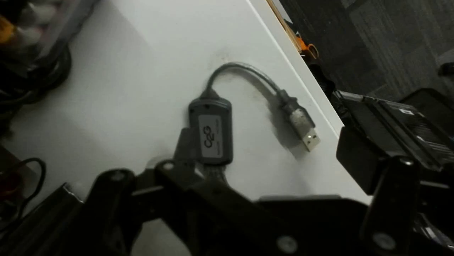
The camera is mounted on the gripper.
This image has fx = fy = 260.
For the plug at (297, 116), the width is fifteen millimetres.
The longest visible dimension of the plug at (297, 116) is fifty-one millimetres.
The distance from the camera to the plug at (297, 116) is one hundred ninety millimetres.
